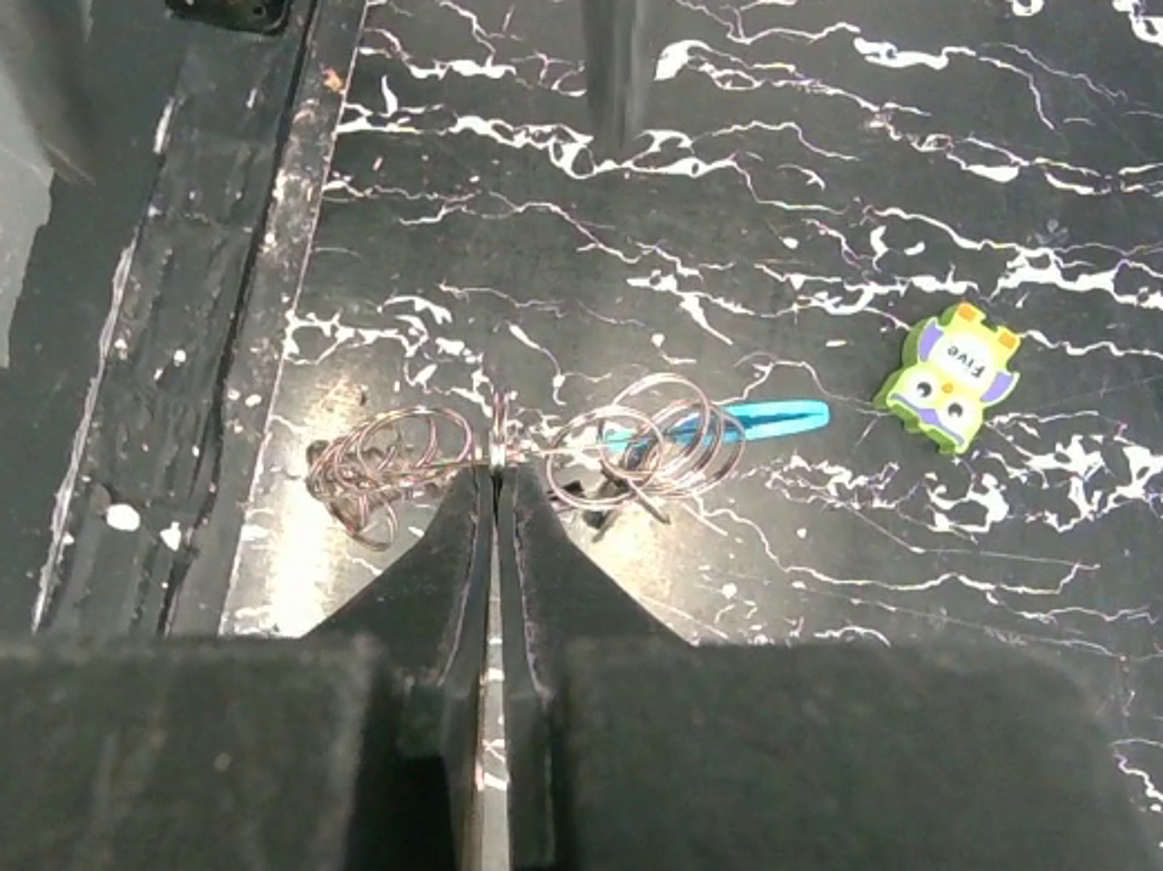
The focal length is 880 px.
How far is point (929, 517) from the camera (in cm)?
45.9
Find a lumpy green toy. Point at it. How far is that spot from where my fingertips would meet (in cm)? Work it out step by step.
Where the fingertips would meet: at (499, 489), depth ≈ 14.9 cm
Lumpy green toy: at (956, 376), depth ≈ 44.9 cm
Ahead = object depth - fingertip depth = 44.9 - 14.9 = 30.0 cm
Right of the fingertips ≈ 23.3 cm
Down from the fingertips ≈ -1.8 cm
Distance = sqrt(ahead^2 + right^2 + down^2) = sqrt(30.0^2 + 23.3^2 + (-1.8)^2) = 38.0 cm
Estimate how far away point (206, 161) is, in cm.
48.9
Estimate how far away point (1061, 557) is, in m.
0.456
